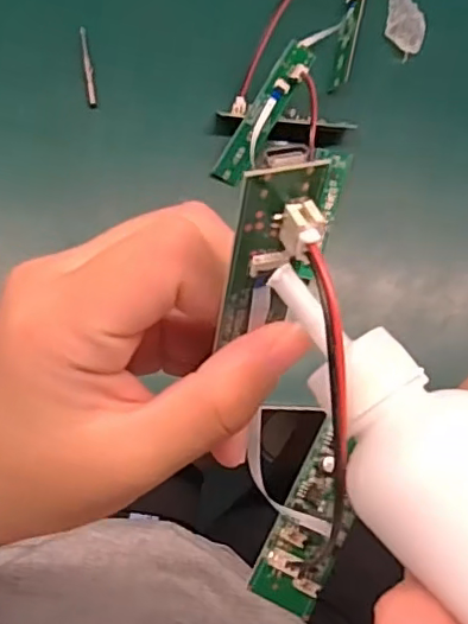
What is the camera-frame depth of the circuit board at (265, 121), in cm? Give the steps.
Opposite edges: (304, 44), (224, 183)
True span parallel to the image plane ≈ 9.4 cm
Span in the image = sqrt((304 - 224)^2 + (183 - 44)^2) = 160 px
Focal length ≈ 660 px
Depth = focal length * true span / span in the image = 660 * 9.4 / 160 = 38.8 cm
